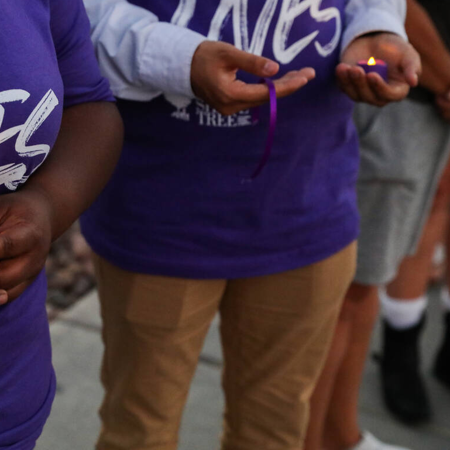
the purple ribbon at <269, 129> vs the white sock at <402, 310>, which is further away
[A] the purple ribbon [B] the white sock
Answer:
B
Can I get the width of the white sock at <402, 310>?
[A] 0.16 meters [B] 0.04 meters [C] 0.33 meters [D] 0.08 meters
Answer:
D
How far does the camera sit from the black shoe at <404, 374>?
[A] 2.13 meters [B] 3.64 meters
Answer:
A
